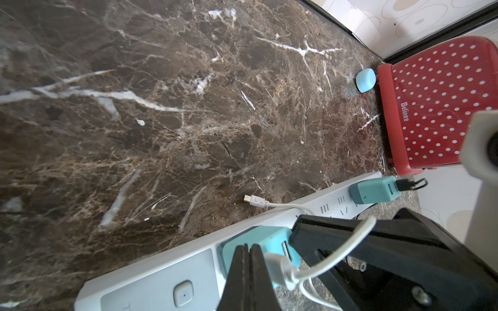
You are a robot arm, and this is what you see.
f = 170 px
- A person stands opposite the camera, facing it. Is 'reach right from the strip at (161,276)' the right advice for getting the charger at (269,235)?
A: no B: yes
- A
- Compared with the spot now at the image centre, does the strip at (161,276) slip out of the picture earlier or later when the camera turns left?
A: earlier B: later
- B
